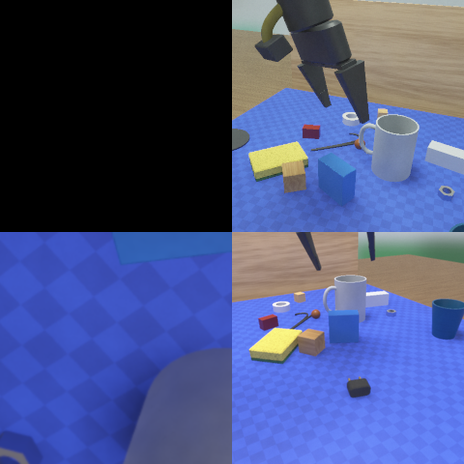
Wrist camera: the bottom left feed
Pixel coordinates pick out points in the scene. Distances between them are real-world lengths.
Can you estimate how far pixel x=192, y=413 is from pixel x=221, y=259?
~0.067 meters

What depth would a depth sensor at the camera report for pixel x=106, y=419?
~0.356 meters

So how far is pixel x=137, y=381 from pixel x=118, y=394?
~0.014 meters

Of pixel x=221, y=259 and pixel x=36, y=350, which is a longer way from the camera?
Pixel x=36, y=350

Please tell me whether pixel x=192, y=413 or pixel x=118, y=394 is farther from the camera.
Pixel x=118, y=394

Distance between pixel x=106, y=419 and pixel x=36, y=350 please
~0.051 meters

